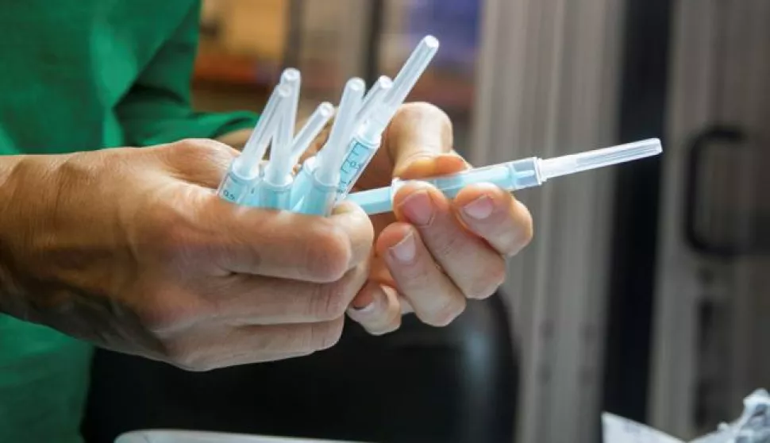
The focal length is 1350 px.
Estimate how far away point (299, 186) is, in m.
0.432
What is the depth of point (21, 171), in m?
0.465
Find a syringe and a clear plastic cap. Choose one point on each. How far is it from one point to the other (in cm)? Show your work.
Syringe: at (513, 174), depth ~ 48.9 cm
Clear plastic cap: at (598, 159), depth ~ 47.6 cm
Offset across the image ~ 2.9 cm
Depth offset = 48.9 - 47.6 = 1.3 cm
Straight-line distance = sqrt(offset across the image**2 + depth offset**2) = sqrt(2.9**2 + 1.3**2) = 3.2 cm
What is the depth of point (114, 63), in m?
0.636
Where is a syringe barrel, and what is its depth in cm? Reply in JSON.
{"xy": [456, 182], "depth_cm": 49.8}
